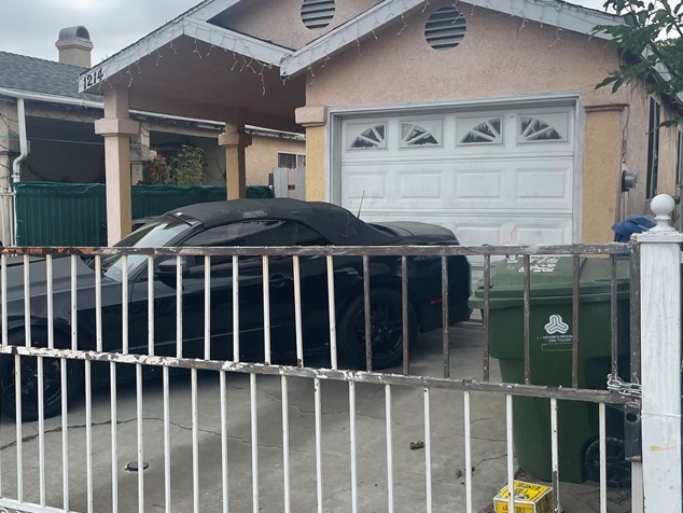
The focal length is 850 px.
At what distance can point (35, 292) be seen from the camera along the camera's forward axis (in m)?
6.05

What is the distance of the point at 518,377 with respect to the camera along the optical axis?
462cm

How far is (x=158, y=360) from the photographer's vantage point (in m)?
3.64

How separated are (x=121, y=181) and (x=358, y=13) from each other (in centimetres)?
400

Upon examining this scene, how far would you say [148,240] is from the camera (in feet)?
24.0

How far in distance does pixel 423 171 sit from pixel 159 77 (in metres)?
4.18

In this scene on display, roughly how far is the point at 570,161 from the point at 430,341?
2246 mm

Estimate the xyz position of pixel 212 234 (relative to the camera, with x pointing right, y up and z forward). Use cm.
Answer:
(-109, 19, 713)

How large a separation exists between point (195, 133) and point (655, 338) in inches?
674

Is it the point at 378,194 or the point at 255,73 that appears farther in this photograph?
the point at 255,73

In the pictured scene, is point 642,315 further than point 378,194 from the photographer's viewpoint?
No

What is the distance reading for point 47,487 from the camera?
16.1 feet

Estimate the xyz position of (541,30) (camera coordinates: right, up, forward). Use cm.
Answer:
(192, 219, 845)

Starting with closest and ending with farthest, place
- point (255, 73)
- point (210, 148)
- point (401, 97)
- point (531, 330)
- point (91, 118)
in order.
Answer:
point (531, 330) → point (401, 97) → point (255, 73) → point (91, 118) → point (210, 148)

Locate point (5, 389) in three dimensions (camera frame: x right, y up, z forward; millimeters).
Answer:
(-2384, -948, 5856)

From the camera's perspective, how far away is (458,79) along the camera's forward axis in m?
8.88

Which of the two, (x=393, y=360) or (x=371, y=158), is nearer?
(x=393, y=360)

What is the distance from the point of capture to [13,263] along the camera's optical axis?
23.0 ft

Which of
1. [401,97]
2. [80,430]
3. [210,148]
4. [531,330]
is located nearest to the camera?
[531,330]

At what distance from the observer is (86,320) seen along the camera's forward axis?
20.3ft

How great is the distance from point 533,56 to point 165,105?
6060 mm

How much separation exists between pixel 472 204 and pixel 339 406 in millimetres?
3491

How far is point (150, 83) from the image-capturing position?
1152 centimetres
